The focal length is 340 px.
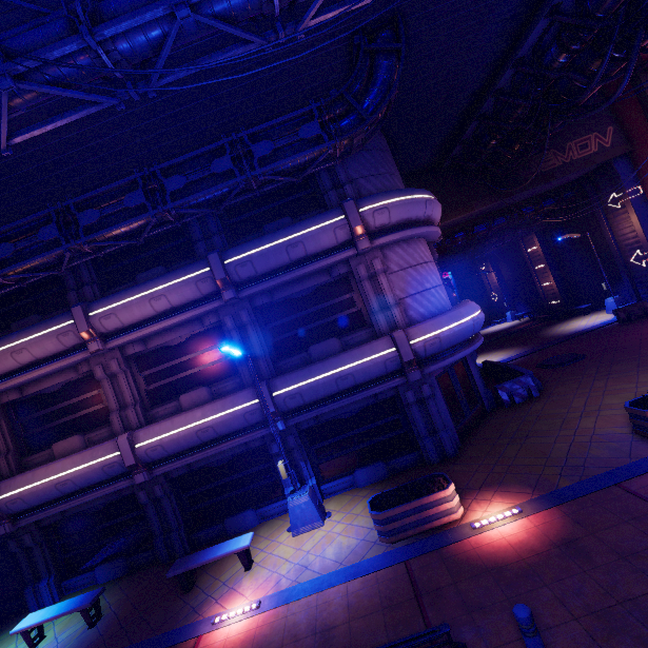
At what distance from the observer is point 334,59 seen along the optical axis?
971 cm

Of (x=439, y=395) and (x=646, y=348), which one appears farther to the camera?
(x=646, y=348)

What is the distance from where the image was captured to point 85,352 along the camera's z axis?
11551 millimetres

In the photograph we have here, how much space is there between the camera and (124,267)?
12630 mm

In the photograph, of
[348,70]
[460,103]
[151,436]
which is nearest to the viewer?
[348,70]

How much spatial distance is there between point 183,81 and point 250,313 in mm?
6767

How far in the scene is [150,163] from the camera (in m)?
11.0

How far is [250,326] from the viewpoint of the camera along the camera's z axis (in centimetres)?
1201

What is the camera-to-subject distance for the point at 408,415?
1191 centimetres

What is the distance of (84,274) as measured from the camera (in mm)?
12179

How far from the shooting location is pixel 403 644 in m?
4.38

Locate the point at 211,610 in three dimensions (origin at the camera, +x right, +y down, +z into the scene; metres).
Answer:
(-2.82, 7.17, 8.31)

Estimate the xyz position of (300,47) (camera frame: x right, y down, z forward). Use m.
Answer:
(-0.61, -7.23, 8.91)

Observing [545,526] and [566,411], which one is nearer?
[545,526]

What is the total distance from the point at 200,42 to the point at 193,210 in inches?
147

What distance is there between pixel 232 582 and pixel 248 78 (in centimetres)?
1377

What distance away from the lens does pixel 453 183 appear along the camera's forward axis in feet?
66.5

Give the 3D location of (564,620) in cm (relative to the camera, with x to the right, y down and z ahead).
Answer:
(369, 456, 518)

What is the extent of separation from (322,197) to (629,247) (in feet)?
69.7

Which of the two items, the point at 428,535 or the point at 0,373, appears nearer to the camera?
the point at 428,535

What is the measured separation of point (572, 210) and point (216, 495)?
29446 mm

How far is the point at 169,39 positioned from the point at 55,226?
677 centimetres

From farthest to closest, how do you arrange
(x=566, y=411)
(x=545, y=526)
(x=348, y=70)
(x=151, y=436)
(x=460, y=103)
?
(x=460, y=103) > (x=566, y=411) > (x=151, y=436) > (x=348, y=70) > (x=545, y=526)
